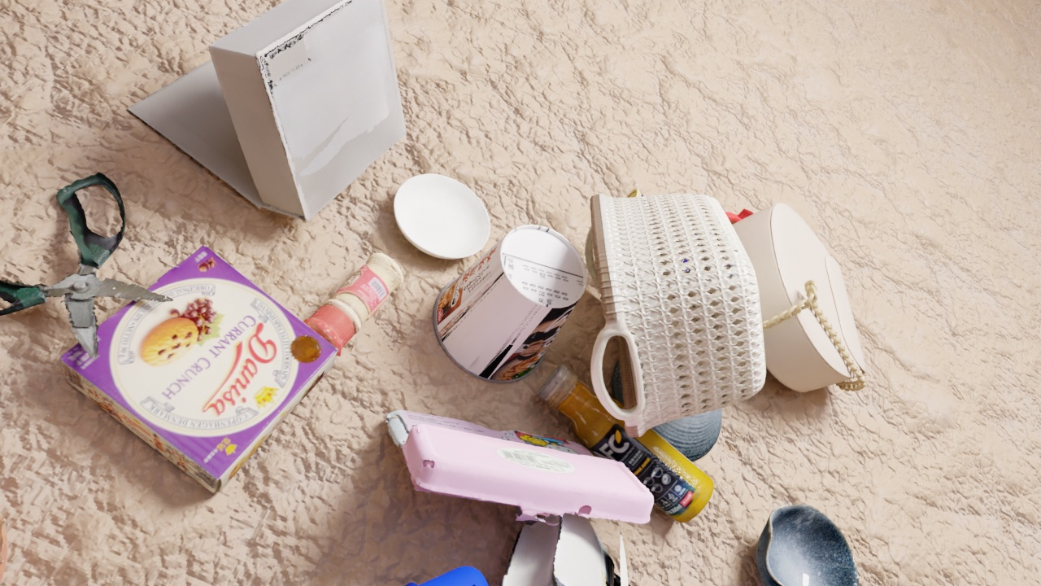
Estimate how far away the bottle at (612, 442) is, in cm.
71.8
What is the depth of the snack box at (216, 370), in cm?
59.4
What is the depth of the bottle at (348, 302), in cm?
67.6
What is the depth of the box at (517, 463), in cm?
61.8
